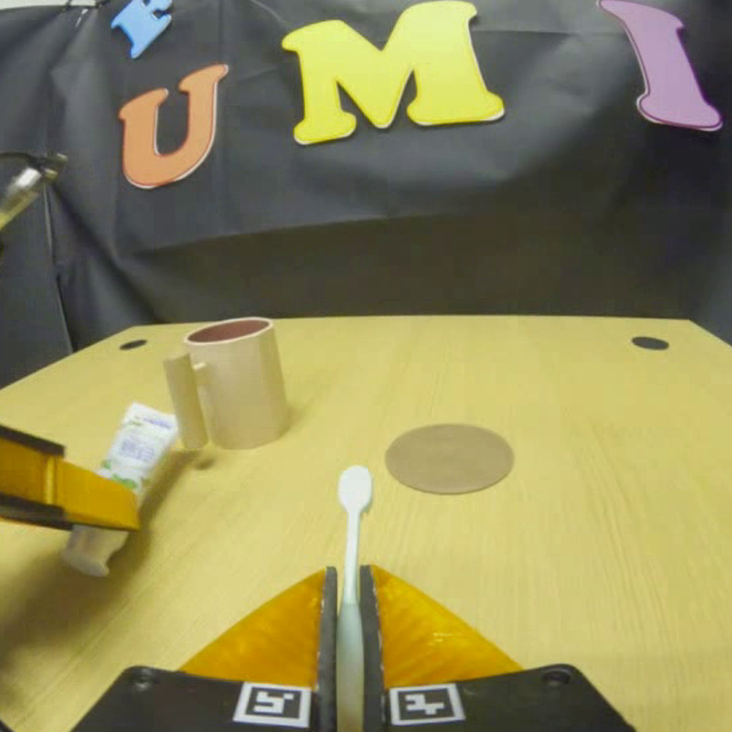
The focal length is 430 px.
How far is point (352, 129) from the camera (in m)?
0.59
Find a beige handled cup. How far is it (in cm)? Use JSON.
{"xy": [224, 368], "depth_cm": 32.4}
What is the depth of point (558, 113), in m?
0.45
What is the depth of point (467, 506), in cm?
25.4
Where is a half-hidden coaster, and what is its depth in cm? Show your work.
Pixel: (450, 458)
Endpoints: (386, 459), (513, 459)
Apparent size = 513 - 386 = 127 px
True size ≈ 9.6 cm
Distance from the camera = focal length × true size / apparent size = 430 × 9.6 / 127 = 32.5 cm
